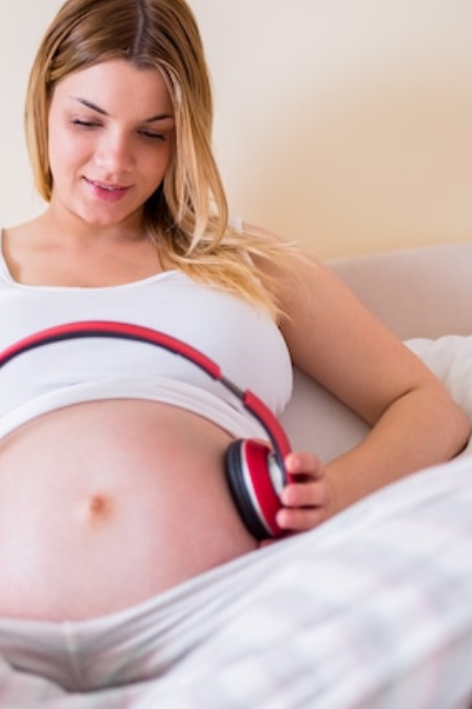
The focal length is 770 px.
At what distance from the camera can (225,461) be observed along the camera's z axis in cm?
79

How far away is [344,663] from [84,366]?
1.68ft

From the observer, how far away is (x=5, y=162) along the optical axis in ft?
4.49

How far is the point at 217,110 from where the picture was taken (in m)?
1.41

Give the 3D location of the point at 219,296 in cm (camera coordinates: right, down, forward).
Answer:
(-2, -8, 99)

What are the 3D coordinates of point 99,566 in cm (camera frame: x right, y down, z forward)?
(-13, 20, 71)

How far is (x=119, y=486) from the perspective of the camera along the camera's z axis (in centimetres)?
76

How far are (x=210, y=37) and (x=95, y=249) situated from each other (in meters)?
0.55

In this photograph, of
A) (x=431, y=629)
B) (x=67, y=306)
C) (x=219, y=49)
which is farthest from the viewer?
(x=219, y=49)

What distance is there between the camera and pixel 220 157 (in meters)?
1.42

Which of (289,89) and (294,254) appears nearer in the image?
(294,254)

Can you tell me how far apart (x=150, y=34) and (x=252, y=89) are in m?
0.45

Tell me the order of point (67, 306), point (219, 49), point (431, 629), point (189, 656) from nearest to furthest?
point (431, 629)
point (189, 656)
point (67, 306)
point (219, 49)

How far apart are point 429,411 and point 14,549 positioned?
0.53m

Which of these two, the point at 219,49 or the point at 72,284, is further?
the point at 219,49

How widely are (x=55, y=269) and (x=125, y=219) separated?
0.14 metres

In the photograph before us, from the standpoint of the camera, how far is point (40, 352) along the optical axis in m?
0.91

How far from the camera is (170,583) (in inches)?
28.0

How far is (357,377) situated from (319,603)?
0.54 m

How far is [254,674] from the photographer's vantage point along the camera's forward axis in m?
0.51

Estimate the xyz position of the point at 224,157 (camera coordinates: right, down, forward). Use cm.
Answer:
(-2, -36, 142)

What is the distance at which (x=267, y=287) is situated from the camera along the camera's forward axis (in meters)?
1.06
